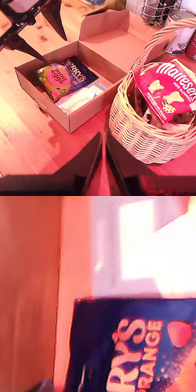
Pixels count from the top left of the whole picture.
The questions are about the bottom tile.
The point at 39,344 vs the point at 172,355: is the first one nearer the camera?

nope

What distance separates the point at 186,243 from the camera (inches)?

10.0 inches

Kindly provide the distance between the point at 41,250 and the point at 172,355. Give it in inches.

4.1 inches

